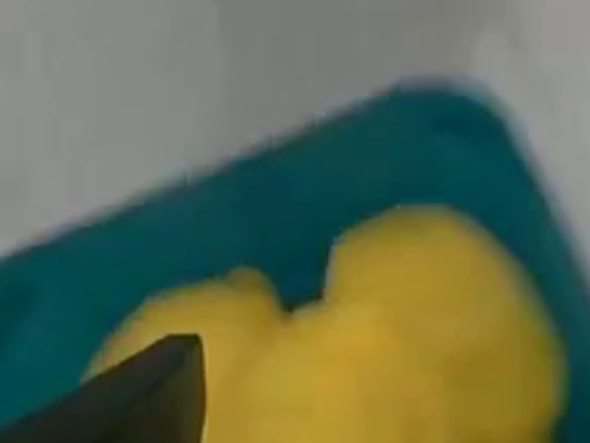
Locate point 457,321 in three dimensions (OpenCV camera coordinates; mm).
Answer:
(35, 22, 184)

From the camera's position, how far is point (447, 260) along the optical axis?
0.192 metres

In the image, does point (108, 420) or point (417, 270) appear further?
point (417, 270)

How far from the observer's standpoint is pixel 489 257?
191mm

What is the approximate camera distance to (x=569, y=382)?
0.188 meters

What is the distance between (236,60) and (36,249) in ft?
0.363

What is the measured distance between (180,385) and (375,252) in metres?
0.108

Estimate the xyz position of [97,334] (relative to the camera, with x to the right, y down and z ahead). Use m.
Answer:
(-0.048, 0.028, 0.216)

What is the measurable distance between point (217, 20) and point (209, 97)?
2.9 centimetres

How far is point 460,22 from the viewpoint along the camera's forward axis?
0.263 metres

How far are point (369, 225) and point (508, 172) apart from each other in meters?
0.038

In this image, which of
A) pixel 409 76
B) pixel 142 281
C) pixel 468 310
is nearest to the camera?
pixel 468 310

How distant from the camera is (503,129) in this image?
174 mm

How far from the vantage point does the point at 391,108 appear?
18.6 centimetres

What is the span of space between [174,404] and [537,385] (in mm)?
112

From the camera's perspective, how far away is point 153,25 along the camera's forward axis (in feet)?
0.951

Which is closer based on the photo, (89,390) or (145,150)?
(89,390)

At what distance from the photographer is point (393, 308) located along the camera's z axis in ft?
0.611

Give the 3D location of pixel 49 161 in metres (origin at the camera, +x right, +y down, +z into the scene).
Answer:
(-0.076, -0.019, 0.279)

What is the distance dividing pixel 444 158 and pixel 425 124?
0.038 ft

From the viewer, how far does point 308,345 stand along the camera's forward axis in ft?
0.516

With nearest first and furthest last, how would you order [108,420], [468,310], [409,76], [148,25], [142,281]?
[108,420], [468,310], [142,281], [409,76], [148,25]
